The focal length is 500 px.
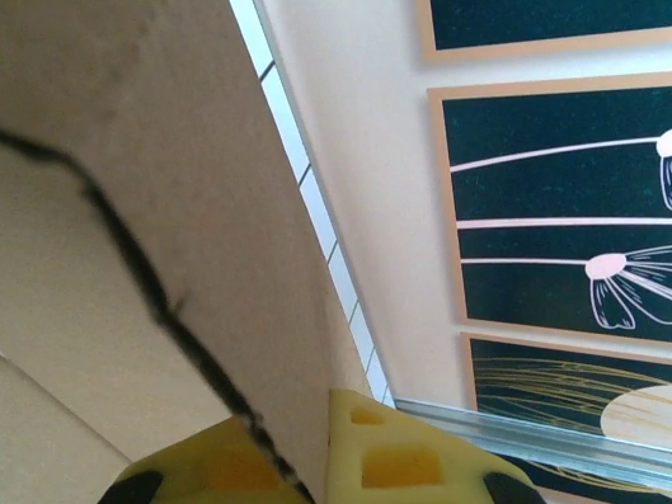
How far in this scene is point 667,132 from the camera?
1.229 ft

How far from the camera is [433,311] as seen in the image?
630 mm

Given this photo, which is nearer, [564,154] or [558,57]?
[558,57]

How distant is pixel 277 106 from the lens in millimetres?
379

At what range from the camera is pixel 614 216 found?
0.45 meters

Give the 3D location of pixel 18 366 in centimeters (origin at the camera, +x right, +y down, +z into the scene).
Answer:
(-12.7, 4.6, 19.4)

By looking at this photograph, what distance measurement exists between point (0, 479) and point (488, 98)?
1.260 feet

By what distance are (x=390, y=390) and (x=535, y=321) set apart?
0.29 m

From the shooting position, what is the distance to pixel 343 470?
67mm

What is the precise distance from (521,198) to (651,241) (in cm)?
11.7

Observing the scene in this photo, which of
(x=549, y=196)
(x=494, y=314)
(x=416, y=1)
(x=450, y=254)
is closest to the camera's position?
(x=416, y=1)

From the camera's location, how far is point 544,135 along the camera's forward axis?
15.90 inches

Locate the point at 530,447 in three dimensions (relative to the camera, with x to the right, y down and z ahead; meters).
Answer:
(0.288, 0.291, 0.772)

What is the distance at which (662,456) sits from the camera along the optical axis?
2.355 feet

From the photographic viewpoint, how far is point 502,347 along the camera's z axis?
25.51 inches

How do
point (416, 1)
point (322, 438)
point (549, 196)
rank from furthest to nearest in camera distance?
1. point (549, 196)
2. point (416, 1)
3. point (322, 438)

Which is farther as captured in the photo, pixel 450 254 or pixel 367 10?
pixel 450 254

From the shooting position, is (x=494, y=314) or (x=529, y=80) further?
(x=494, y=314)

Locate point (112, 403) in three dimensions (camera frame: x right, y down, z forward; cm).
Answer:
(-10.4, 7.0, 22.8)

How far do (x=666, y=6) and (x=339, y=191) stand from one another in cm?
29.3

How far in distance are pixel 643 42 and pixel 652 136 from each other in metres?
0.08

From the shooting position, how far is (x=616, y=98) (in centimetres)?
36.5

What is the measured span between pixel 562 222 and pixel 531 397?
35.0 centimetres
